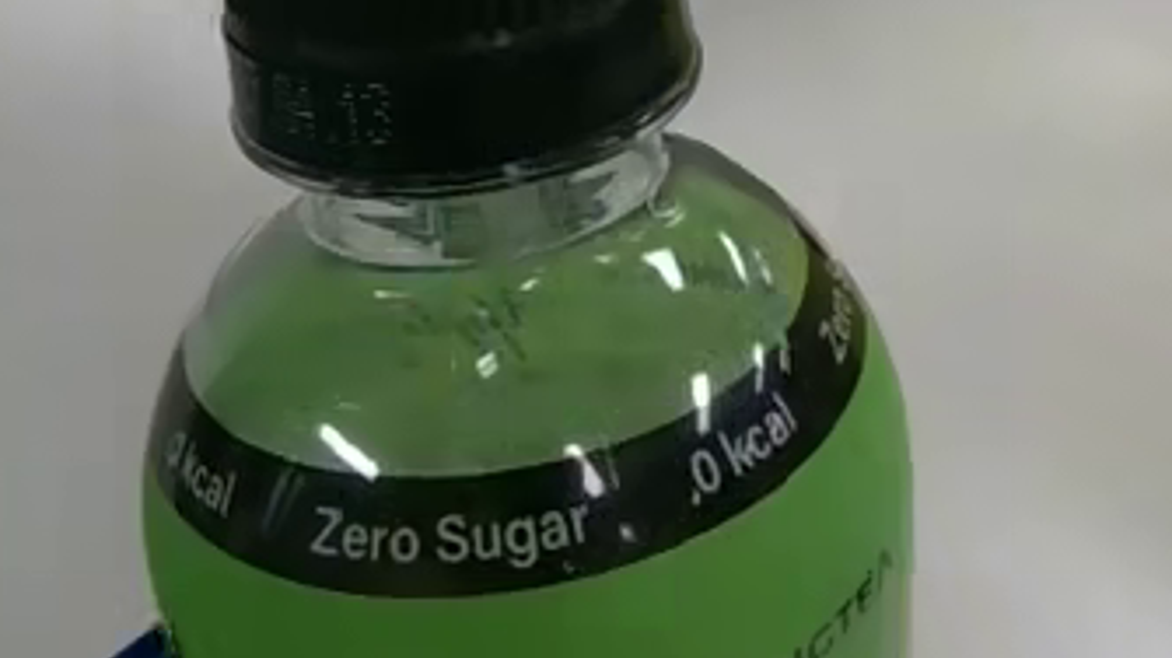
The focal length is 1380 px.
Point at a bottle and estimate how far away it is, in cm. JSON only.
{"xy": [537, 554], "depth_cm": 8.9}
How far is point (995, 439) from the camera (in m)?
0.34
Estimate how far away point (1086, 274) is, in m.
0.40
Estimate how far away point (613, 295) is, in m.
0.10
